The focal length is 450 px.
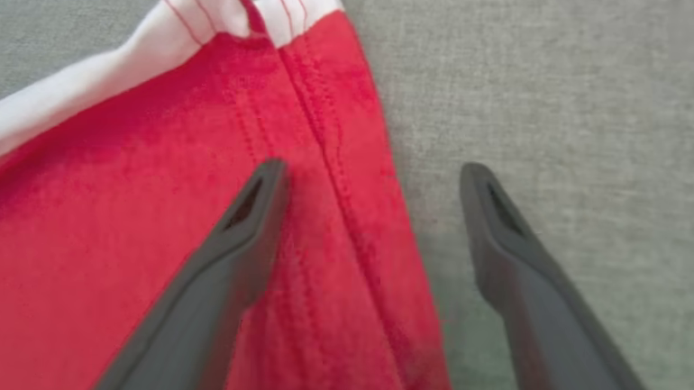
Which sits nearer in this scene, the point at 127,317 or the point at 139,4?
the point at 127,317

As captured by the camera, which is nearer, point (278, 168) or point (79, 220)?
point (278, 168)

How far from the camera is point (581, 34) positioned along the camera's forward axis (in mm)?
112

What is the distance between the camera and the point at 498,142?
0.108 meters

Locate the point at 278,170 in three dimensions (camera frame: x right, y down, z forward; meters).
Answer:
(-0.016, -0.006, 0.102)

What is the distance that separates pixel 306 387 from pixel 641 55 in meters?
0.115

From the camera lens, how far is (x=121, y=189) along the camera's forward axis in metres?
0.130

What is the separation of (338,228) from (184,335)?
0.153ft

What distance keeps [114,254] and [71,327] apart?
0.020 m

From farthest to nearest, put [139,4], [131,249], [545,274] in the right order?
[139,4]
[131,249]
[545,274]

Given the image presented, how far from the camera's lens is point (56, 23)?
16.4cm

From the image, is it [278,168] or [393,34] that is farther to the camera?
[393,34]

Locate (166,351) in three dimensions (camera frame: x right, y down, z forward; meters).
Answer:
(-0.025, 0.022, 0.066)

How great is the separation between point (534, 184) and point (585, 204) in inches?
0.47

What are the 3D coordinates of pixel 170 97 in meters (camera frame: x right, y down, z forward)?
(-0.053, -0.029, 0.134)

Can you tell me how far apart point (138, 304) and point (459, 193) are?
84 mm

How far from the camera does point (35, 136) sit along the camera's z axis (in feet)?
0.457

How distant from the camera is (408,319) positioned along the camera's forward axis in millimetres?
100

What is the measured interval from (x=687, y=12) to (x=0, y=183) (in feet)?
0.676

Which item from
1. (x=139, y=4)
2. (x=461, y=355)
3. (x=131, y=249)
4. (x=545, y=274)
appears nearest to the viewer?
(x=545, y=274)

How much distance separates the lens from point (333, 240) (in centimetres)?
10.6

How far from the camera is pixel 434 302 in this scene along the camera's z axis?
0.337ft

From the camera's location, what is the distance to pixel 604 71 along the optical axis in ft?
0.352
